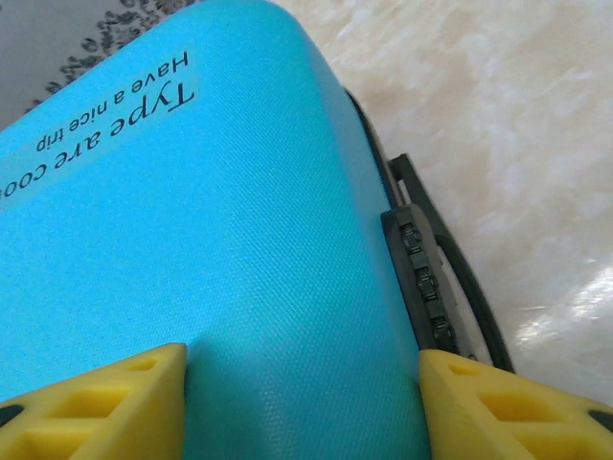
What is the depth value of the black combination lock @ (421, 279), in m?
0.118
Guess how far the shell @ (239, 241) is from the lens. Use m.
0.107
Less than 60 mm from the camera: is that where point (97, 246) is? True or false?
False.
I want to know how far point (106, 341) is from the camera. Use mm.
114
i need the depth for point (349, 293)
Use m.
0.098
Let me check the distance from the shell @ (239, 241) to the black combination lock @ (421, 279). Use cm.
5.8
